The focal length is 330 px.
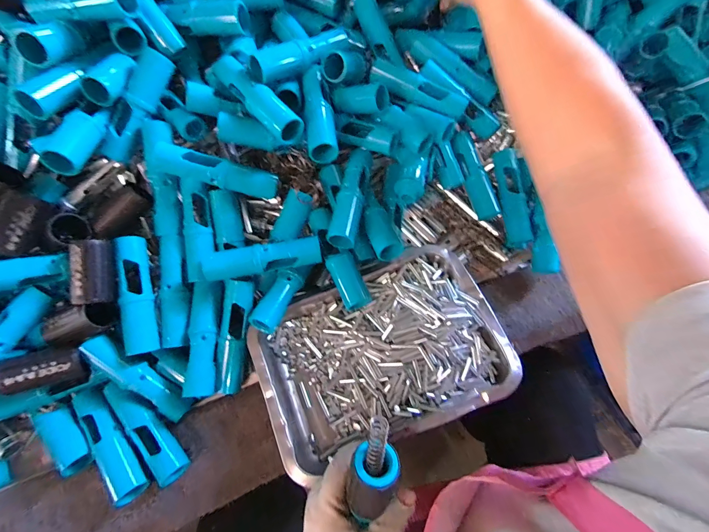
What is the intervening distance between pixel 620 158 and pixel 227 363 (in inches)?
15.30

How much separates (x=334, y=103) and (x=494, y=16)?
0.574 ft

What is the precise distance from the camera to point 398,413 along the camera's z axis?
33.4 centimetres

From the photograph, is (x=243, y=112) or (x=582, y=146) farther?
(x=243, y=112)

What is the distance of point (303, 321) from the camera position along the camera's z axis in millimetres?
379

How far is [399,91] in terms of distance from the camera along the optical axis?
15.81 inches

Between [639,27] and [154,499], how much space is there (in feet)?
2.583

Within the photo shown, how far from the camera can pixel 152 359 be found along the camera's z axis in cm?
35.1

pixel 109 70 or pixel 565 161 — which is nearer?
pixel 565 161

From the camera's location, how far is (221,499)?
336mm

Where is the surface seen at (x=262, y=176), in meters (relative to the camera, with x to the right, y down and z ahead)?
(-0.101, -0.098, 0.359)

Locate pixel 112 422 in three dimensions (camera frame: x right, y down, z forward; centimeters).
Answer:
(-24.6, 15.9, 33.5)

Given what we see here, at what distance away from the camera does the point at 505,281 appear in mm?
413

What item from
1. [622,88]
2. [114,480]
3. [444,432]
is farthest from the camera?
[444,432]

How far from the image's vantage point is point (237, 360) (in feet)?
1.154

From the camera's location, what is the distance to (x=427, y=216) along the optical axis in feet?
1.520

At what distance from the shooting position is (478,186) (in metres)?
0.419

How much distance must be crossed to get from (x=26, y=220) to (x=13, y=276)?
5.4 cm

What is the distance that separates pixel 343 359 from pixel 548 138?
0.287 meters

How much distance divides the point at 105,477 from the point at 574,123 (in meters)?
0.517

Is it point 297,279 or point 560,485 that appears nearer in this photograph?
point 560,485

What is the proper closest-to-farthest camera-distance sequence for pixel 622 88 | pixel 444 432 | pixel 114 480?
pixel 622 88 < pixel 114 480 < pixel 444 432

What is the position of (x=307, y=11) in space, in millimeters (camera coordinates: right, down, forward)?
(-60, -322, 416)
